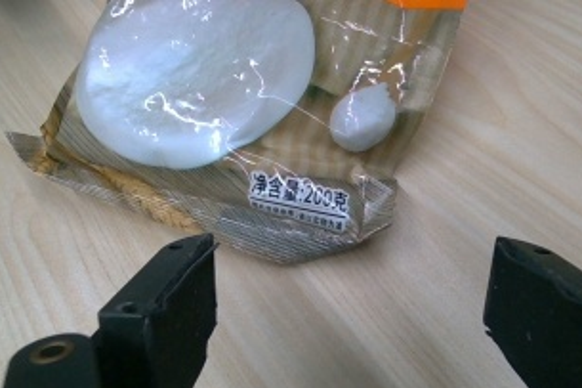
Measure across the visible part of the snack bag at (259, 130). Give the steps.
Actual span: about 14.2 cm
Edge pixels: (42, 130), (415, 130)
Span in pixels = 415 - 42 = 373 px
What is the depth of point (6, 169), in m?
0.177
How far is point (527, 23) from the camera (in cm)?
18.5
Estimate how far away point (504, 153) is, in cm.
15.7
